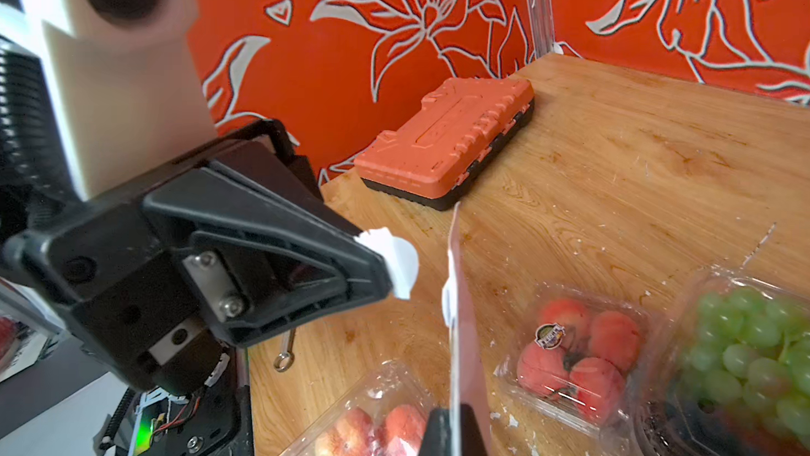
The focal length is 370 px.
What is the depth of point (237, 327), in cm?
14.6
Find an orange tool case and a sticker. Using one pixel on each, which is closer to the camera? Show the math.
Orange tool case: pixel (425, 161), depth ≈ 52.2 cm
Sticker: pixel (550, 333), depth ≈ 29.7 cm
Comparison: 29.7 < 52.2
Closer: sticker
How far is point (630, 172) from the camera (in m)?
0.466
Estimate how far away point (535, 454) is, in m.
0.278
